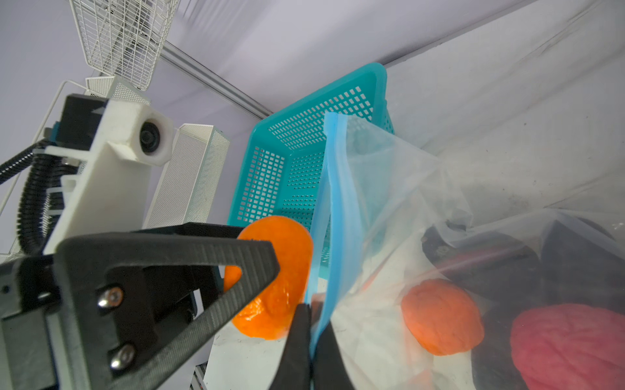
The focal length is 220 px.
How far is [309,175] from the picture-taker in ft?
1.589

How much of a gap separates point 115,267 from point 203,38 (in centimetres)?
57.0

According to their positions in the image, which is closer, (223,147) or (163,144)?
(163,144)

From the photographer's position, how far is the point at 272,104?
69.1 centimetres

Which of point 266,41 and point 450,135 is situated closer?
point 450,135

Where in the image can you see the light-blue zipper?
(332, 189)

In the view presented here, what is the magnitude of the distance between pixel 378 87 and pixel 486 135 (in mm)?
140

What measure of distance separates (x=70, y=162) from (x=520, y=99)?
39.7 cm

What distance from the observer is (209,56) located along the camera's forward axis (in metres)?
0.553

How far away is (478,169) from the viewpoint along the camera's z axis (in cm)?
25.9

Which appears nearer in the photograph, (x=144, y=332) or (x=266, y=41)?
(x=144, y=332)

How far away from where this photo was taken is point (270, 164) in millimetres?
536

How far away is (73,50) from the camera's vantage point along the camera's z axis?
0.447m

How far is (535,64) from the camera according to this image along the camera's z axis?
24.7cm

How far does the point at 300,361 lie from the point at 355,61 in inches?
19.58

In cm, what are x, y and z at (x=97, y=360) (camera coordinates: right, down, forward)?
(-7.3, 5.6, 7.6)

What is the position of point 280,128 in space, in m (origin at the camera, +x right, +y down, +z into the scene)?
(-0.061, -0.122, 0.479)

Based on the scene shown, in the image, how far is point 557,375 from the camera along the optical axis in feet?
0.479
